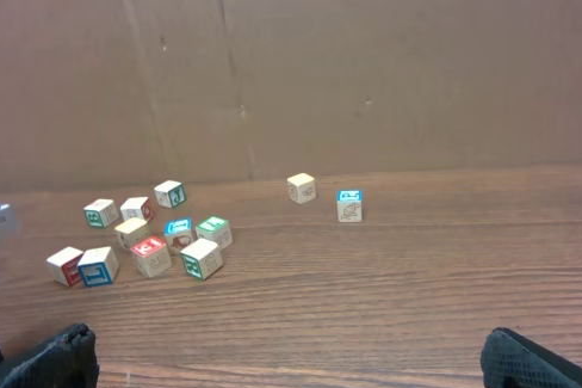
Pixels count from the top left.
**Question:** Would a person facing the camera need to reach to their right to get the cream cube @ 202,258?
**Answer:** yes

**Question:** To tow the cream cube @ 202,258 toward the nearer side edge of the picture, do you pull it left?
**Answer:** yes

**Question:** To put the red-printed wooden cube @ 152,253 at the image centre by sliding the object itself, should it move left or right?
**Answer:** right

